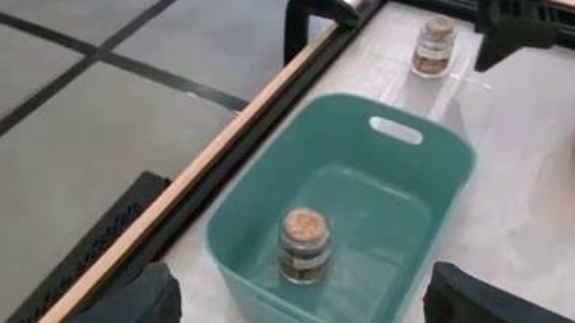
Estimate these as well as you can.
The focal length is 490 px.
What is the real-world size of the small brown-topped jar at pixel (303, 236) at its longest? Use a full sentence. -> The longest measurement of the small brown-topped jar at pixel (303, 236) is around 6.2 cm.
the small brown-topped jar at pixel (303, 236) how wide
Use a full sentence. -> A grasp on the small brown-topped jar at pixel (303, 236) requires a jaw opening of about 3.6 cm.
